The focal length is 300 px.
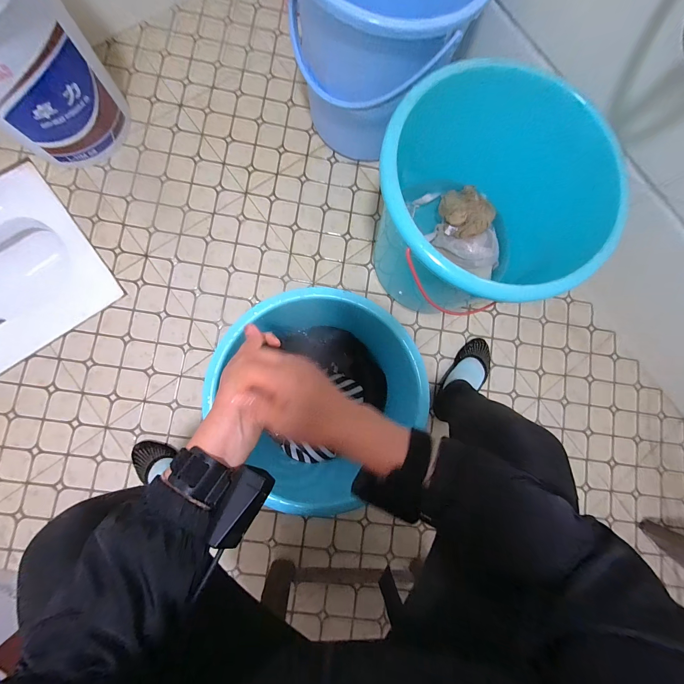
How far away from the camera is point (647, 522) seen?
2.628 feet

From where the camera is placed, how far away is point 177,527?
0.26 meters

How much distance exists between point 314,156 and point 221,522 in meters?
0.88

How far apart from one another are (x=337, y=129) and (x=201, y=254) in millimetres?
496

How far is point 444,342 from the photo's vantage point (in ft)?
2.61

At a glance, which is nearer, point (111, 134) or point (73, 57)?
point (73, 57)

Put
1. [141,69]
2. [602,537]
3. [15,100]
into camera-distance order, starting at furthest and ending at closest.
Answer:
1. [141,69]
2. [15,100]
3. [602,537]

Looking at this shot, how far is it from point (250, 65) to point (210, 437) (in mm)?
1038

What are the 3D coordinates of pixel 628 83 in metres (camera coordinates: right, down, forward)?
(0.493, -0.444, 0.513)

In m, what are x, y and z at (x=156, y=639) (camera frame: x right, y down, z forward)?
(-0.146, 0.234, 0.234)

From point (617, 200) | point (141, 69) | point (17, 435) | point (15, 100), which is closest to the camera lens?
point (617, 200)

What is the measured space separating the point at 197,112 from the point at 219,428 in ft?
3.01

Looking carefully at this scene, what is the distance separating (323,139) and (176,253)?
0.51 metres

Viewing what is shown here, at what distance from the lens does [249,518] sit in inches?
10.78

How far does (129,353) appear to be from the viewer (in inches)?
29.22

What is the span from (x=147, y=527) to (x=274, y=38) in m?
1.19

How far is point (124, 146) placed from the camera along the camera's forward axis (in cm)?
78.8

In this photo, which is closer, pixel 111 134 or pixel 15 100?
pixel 15 100

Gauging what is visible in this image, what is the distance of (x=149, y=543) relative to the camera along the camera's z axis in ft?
0.81

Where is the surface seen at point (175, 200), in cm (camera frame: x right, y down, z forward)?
(-44.5, -37.7, 79.8)

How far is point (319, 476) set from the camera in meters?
0.55

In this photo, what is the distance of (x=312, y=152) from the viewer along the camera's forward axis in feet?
2.73

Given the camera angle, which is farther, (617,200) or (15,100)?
(15,100)
